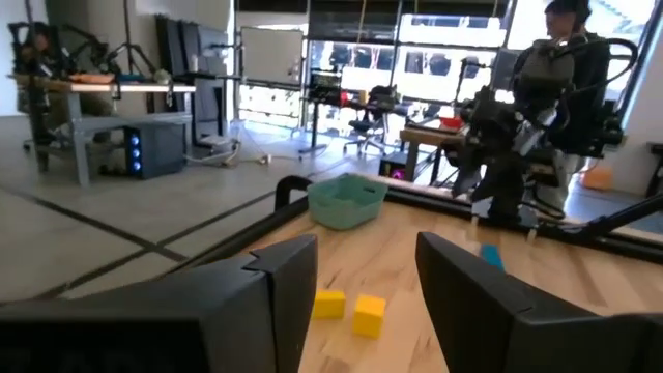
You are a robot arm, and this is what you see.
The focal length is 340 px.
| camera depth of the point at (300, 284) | 8 centimetres |
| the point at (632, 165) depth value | 393 centimetres |
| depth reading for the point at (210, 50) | 437 centimetres |
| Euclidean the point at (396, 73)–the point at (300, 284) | 453 centimetres |
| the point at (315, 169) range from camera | 378 centimetres |
